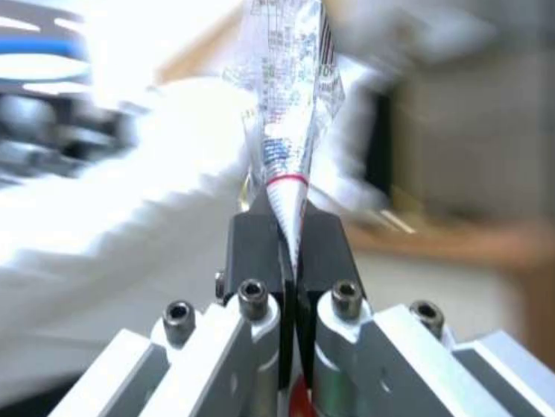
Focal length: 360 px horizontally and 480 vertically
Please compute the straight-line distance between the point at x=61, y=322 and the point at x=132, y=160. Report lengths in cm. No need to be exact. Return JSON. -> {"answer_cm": 21}
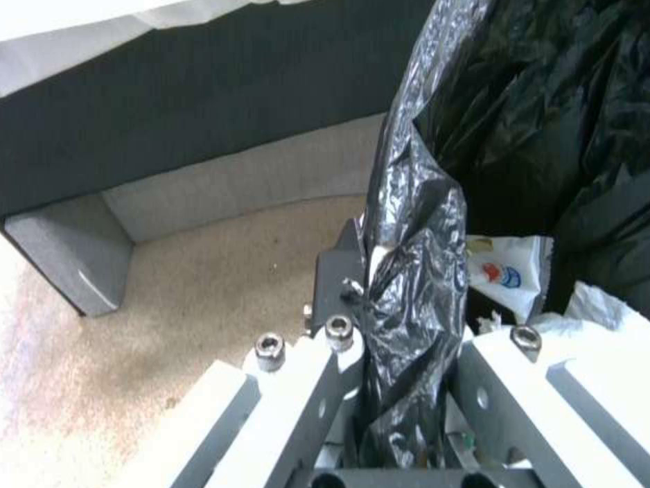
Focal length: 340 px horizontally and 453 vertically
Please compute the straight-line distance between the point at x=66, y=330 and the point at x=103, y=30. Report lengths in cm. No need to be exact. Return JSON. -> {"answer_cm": 42}
